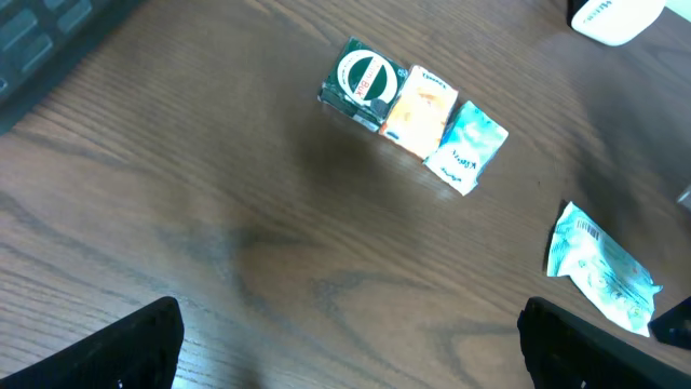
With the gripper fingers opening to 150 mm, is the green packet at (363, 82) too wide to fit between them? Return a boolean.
false

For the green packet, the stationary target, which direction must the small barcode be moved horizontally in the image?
left

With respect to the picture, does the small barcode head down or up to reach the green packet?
up

